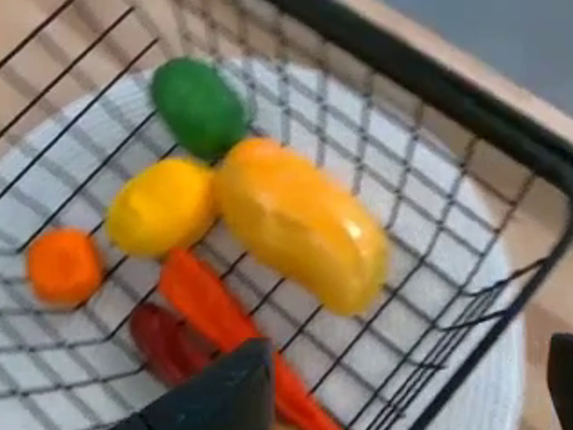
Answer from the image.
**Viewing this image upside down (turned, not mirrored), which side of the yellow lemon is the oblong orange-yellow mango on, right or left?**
Left.

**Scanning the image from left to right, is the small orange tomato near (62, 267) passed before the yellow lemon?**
Yes.

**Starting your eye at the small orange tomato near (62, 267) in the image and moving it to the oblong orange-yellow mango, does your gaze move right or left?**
Right.

